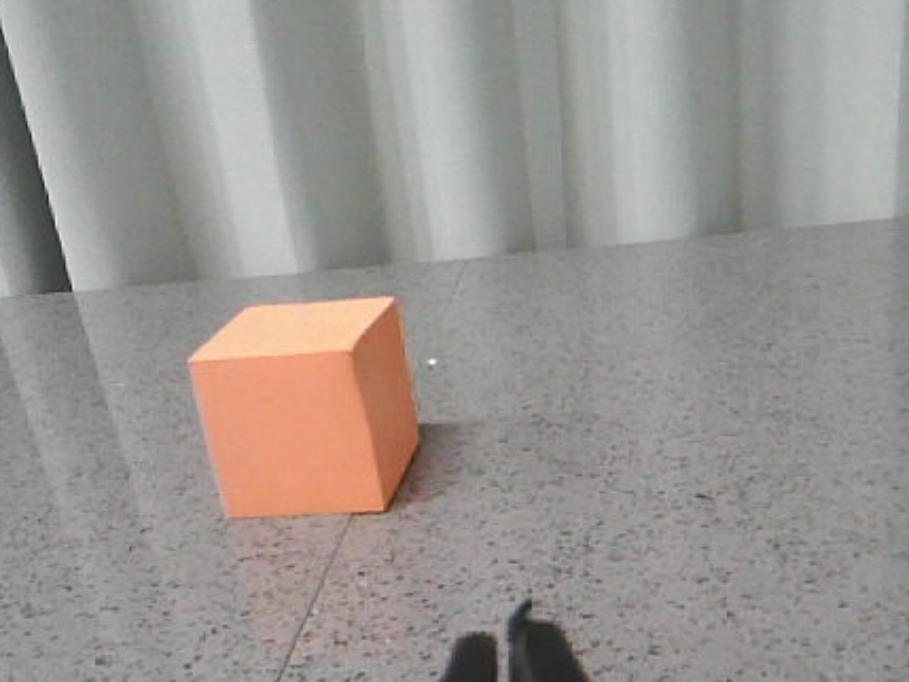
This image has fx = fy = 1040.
In reality, the orange block is 3.4 in wide.
The orange block has a depth from the camera of 14.2 in.
